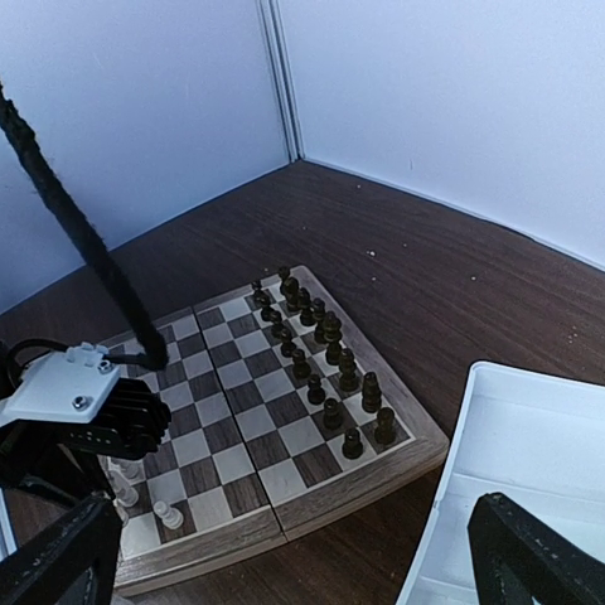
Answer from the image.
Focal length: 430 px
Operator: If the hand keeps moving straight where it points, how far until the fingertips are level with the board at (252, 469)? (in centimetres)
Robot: 17.2 centimetres.
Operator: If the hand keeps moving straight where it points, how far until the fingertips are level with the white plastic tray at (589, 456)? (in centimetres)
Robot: 14.1 centimetres.
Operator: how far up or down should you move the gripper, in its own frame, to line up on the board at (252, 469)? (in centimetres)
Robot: Down by 16.0 centimetres.
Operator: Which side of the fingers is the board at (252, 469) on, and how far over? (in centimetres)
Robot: Left by 3.0 centimetres.
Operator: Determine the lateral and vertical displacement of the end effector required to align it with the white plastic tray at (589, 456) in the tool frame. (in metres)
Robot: Right by 0.248 metres; down by 0.144 metres.
